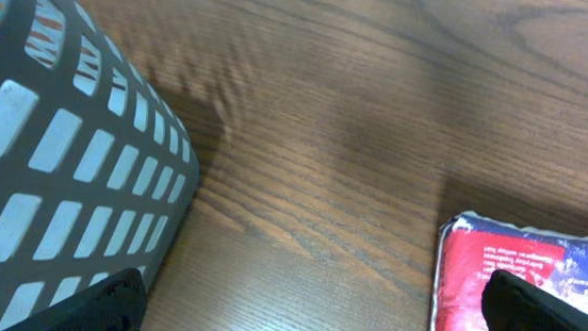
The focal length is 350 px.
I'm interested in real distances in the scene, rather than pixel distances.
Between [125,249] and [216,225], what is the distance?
91mm

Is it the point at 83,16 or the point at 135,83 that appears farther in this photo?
the point at 135,83

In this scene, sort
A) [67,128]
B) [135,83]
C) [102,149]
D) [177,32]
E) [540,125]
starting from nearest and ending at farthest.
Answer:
[67,128], [102,149], [135,83], [540,125], [177,32]

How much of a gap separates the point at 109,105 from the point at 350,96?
19.9cm

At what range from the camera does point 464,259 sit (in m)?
0.207

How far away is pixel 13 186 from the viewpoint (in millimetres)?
127

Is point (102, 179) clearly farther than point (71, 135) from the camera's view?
Yes

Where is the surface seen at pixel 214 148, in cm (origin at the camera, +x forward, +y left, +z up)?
(31.2, 7.0, 1.5)

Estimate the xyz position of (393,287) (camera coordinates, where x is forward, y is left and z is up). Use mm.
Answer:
(259, -76, -94)

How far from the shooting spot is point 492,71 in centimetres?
28.9

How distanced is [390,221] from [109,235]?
194 mm

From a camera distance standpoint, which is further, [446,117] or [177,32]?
[177,32]

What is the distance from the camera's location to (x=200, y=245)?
29.2 centimetres

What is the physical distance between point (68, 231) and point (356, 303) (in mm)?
195

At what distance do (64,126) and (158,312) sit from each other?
0.198m

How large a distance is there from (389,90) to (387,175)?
7.6 centimetres

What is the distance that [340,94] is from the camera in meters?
0.306

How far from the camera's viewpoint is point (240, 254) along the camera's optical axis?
285 mm

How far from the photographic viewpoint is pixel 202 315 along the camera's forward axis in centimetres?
27.7

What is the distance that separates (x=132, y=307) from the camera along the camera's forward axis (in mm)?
92

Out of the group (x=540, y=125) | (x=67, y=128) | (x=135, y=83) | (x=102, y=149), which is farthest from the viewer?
(x=540, y=125)

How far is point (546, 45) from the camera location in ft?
0.940

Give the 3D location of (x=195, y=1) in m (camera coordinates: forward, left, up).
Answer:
(0.356, 0.100, 0.167)
